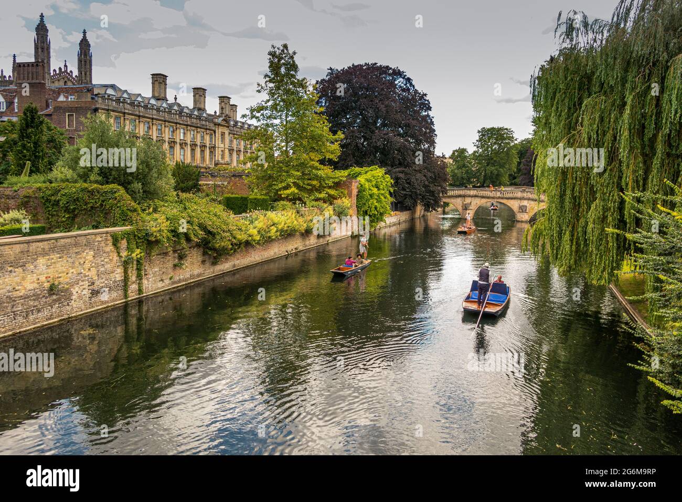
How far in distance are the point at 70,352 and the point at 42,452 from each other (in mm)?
4790

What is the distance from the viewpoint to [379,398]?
33.6 ft

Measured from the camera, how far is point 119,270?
55.2 ft

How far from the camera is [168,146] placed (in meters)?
59.6

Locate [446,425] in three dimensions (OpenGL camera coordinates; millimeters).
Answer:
(1994, -3290, -9164)

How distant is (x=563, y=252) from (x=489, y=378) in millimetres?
4749

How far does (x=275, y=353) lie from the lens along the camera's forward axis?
12.8 meters

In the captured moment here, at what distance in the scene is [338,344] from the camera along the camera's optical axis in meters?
13.6

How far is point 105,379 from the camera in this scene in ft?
35.6

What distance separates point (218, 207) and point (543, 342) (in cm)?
1516

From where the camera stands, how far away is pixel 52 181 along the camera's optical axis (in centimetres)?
2111

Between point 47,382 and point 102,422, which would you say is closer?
point 102,422

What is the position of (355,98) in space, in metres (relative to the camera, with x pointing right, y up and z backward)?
(1.36, 14.35, -45.91)

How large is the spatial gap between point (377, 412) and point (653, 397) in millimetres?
6153

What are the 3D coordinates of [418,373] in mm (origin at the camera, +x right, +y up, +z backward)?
(1860, -2944, -11680)

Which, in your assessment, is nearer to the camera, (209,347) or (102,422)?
(102,422)

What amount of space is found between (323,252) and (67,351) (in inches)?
800

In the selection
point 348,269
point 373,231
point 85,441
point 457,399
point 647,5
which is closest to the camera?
point 85,441

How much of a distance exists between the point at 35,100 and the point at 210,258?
155ft

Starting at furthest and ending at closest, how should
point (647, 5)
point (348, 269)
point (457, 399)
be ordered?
point (348, 269)
point (647, 5)
point (457, 399)

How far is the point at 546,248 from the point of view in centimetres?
1502

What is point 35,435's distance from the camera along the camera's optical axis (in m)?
8.41

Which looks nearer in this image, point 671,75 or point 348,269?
point 671,75
